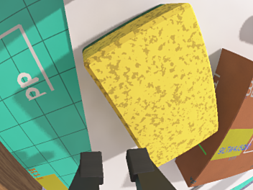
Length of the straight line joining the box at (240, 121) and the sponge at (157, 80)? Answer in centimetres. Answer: 7.8 cm
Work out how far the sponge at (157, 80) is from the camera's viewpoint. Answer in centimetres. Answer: 7.5 cm
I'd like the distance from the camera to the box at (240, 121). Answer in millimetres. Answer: 102 mm
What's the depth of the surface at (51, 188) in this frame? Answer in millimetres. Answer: 137 mm
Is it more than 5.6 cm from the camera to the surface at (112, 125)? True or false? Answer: true
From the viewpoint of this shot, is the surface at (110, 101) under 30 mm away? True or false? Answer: false
